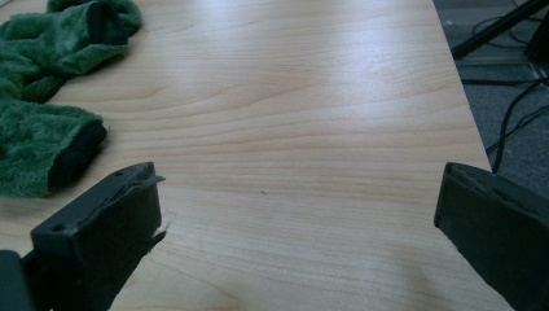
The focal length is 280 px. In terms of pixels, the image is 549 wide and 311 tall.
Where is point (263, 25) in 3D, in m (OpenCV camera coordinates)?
(-0.009, -0.117, 0.253)

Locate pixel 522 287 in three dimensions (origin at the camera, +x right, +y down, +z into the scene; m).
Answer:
(0.054, 0.028, 0.061)

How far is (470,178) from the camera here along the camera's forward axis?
71 millimetres

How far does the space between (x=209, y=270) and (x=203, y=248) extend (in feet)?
0.03

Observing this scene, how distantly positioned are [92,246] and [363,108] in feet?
0.48

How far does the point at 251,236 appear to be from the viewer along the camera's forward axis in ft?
0.40

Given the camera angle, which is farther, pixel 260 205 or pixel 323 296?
pixel 260 205

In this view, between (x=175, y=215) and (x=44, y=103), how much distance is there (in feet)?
0.58

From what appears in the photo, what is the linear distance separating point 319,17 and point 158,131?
0.17 metres

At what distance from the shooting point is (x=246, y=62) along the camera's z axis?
0.21 metres

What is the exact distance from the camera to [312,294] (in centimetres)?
10.3

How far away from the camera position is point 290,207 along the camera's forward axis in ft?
0.42

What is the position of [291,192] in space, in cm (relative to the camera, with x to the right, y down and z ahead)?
(0.8, 1.8, 13.3)

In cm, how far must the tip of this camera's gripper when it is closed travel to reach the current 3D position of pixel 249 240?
3.7

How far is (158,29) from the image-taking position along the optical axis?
283mm

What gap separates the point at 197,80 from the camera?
20.9 centimetres

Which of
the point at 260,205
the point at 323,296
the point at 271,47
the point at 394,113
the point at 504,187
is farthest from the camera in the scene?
the point at 271,47

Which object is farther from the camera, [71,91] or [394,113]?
[71,91]

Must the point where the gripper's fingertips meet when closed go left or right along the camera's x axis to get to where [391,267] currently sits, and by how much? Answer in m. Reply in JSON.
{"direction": "right", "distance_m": 0.035}

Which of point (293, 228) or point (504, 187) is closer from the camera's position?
point (504, 187)

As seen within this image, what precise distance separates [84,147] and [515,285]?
0.20m

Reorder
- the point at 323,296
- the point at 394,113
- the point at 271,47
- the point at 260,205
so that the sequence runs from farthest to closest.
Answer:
the point at 271,47
the point at 394,113
the point at 260,205
the point at 323,296

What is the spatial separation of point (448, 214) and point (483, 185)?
0.01 meters

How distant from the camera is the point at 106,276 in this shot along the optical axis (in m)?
0.06

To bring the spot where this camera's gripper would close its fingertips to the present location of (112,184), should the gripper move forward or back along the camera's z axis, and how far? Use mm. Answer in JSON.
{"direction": "back", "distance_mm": 42}

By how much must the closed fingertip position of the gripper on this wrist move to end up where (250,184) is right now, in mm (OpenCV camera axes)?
(-20, 8, 28)

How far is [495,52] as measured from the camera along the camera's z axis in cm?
102.6
